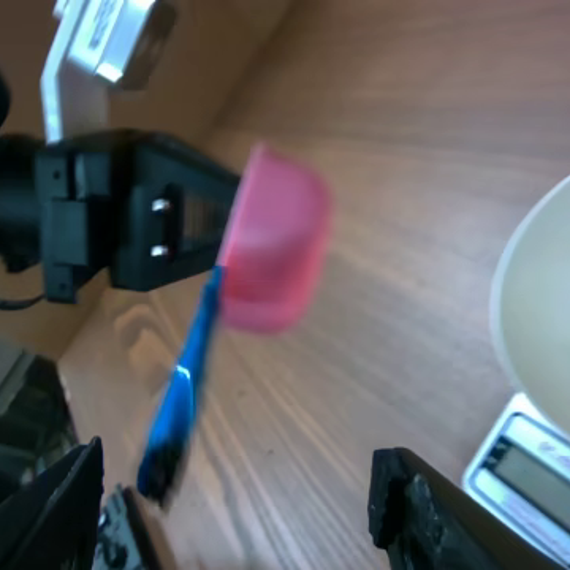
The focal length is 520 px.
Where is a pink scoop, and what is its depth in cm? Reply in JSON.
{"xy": [279, 216], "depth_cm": 19.4}
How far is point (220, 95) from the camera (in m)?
0.885
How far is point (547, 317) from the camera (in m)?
0.277
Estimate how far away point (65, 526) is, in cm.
7.4
